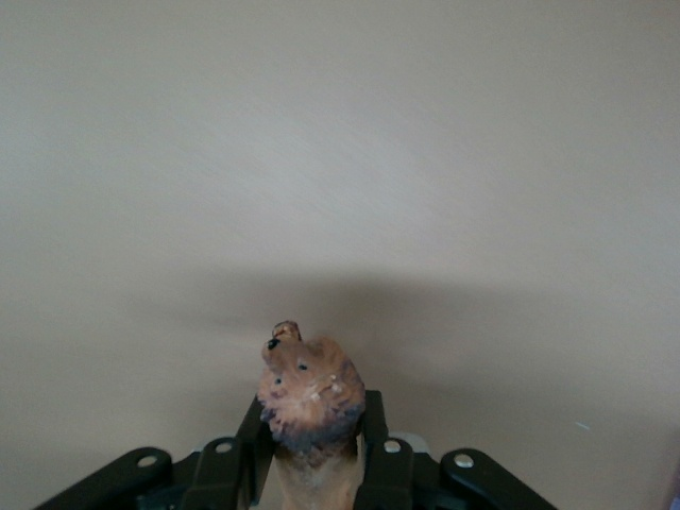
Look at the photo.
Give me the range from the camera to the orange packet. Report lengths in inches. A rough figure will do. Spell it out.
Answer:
no orange packet visible
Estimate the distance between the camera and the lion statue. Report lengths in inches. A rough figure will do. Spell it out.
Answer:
five inches
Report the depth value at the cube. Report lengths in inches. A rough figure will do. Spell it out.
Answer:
not in this picture
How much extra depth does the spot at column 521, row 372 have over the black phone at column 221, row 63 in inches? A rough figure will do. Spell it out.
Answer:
not in the image
